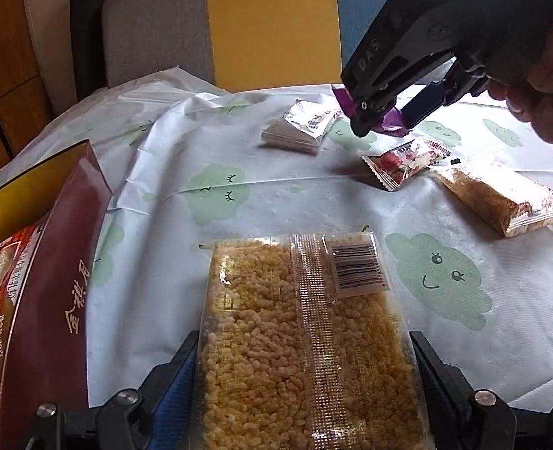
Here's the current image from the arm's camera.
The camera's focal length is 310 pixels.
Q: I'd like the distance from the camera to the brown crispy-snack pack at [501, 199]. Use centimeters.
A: About 15.0 centimeters
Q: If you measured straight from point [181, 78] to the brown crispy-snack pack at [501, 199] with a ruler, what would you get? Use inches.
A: About 29.8 inches
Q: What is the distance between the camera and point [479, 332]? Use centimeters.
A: About 10.7 centimeters
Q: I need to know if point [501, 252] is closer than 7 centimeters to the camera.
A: No
